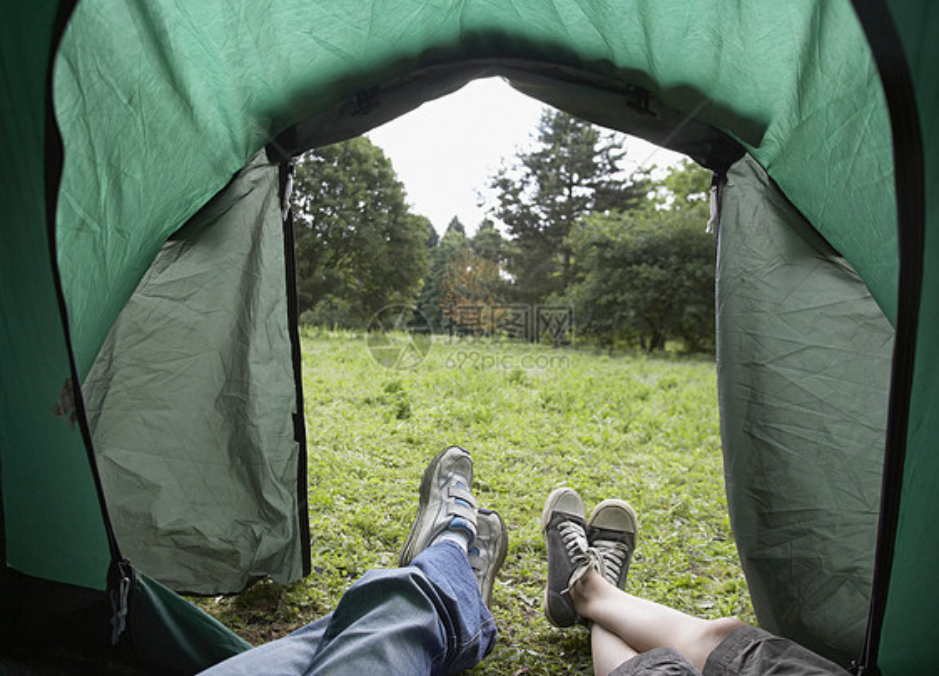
the tent flap located at (208, 403) depth value (m): 1.33
spatial distance the tent flap located at (208, 403) to point (470, 2) (m): 0.87
point (291, 479) z-depth (m): 1.42
camera range to point (211, 431) (m): 1.33
camera depth of point (470, 2) (m): 1.19
